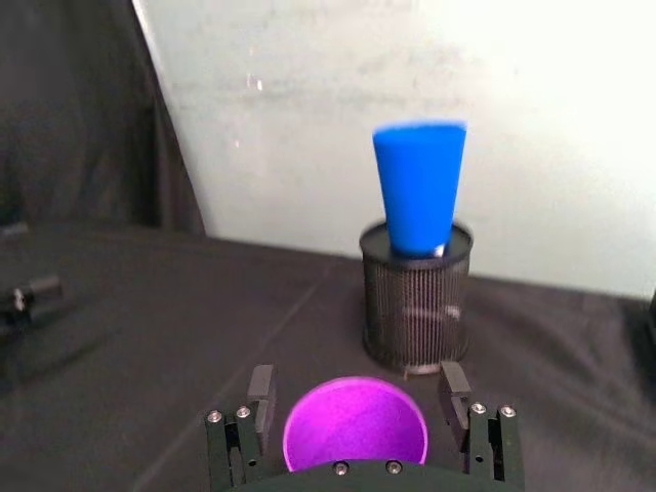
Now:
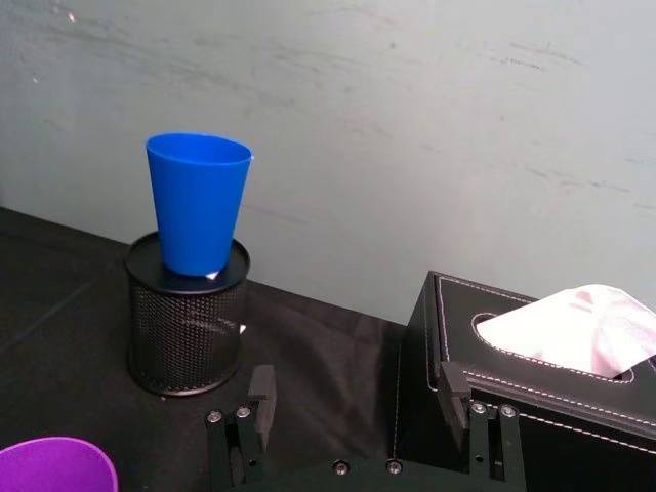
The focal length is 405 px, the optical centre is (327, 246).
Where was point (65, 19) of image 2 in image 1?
[255, 89]
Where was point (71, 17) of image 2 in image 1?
[259, 85]
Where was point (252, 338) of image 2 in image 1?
[474, 320]
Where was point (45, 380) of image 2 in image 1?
[305, 362]
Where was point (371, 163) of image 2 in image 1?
[556, 139]
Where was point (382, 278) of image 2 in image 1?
[591, 263]
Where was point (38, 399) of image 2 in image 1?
[304, 376]
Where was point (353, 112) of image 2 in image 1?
[526, 91]
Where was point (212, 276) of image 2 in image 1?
[439, 253]
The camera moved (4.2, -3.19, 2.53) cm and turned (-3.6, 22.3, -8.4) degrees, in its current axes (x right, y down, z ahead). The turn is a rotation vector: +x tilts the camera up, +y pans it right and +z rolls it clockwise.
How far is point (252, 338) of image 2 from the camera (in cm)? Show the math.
In image 1: (474, 320)
Lens distortion: small
With the camera's turn undone = (474, 320) rotated by (3.6, -22.3, 8.4) degrees = (301, 299)
Parallax in x = 301 − 252 = 49 px
Pixels from centre = 301 − 327 = -26 px
Depth = (focal length × move right − pixels from centre × move ahead) / parallax = (405 × 4.2 − (-26) × 2.53) / 49 = (1701 − (-65.78)) / 49 = 1766.78 / 49 = 36.1 cm
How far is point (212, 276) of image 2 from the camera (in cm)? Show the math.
In image 1: (439, 253)
Lens distortion: small
With the camera's turn undone = (439, 253) rotated by (3.6, -22.3, 8.4) degrees = (279, 232)
Parallax in x = 279 − 212 = 67 px
Pixels from centre = 279 − 327 = -48 px
Depth = (focal length × move right − pixels from centre × move ahead) / parallax = (405 × 4.2 − (-48) × 2.53) / 67 = (1701 − (-121.44)) / 67 = 1822.44 / 67 = 27.2 cm
